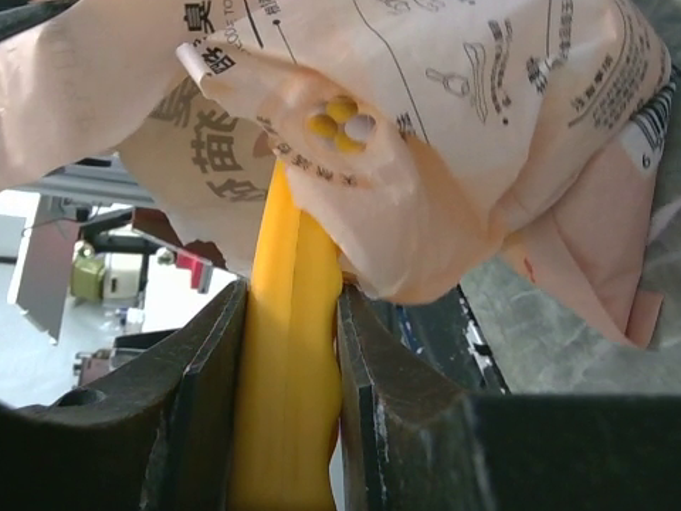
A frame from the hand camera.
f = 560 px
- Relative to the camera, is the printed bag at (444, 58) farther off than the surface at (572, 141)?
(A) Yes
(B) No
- (B) No
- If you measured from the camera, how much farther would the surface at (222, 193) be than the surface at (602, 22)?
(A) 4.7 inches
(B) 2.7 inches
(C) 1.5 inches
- (C) 1.5 inches
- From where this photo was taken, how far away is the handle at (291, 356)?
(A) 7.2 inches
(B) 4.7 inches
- (B) 4.7 inches
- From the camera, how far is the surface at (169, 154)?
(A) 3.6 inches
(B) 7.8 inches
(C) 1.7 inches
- (B) 7.8 inches
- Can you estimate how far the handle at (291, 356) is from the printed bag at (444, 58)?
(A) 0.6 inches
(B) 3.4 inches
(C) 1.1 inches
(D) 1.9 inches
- (B) 3.4 inches
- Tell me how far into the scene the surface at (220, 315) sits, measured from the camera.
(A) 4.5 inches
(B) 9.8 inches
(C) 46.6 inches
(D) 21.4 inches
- (A) 4.5 inches
